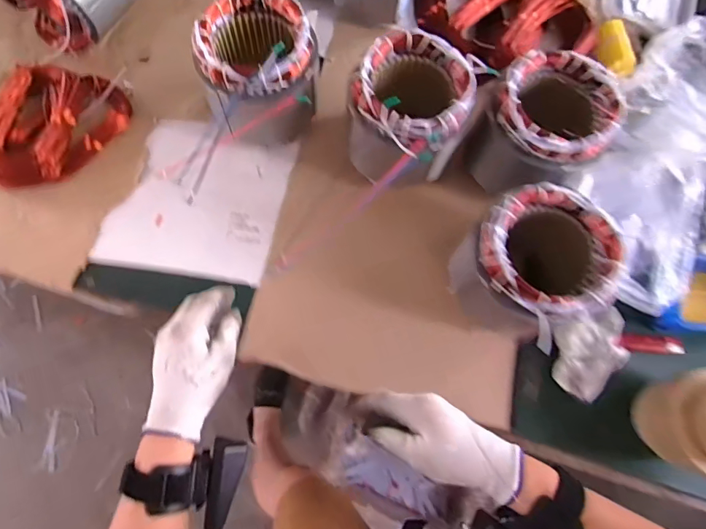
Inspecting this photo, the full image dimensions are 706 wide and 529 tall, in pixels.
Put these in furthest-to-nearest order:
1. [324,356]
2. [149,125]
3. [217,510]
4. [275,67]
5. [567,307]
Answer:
[149,125] → [324,356] → [275,67] → [567,307] → [217,510]

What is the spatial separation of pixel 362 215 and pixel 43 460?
4.114 feet

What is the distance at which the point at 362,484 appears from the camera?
1138mm

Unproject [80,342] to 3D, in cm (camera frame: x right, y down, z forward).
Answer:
(-82.8, 23.5, 132.9)

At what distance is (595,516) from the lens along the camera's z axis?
364 millimetres

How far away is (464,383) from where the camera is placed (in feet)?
1.967

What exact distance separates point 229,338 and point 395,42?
41.1 cm

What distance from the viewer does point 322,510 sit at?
744 mm

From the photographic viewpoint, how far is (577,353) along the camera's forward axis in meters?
0.584

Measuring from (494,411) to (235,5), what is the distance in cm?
61.0

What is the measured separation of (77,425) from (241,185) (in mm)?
1082

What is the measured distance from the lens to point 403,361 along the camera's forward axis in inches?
24.23

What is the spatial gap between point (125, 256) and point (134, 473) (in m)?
0.337

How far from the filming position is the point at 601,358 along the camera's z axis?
58.1cm

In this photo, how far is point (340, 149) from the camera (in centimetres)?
62.4

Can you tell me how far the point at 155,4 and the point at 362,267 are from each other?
56.3 centimetres

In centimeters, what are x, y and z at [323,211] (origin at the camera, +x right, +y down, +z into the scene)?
(-4.2, -7.5, 61.8)

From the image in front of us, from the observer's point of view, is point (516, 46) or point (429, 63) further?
point (516, 46)

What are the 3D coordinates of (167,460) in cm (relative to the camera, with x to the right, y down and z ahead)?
(-14.8, 15.5, 35.4)

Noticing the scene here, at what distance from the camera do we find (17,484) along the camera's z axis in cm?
126.4

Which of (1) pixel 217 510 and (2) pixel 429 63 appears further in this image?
(2) pixel 429 63

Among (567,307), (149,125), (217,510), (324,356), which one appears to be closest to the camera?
(217,510)
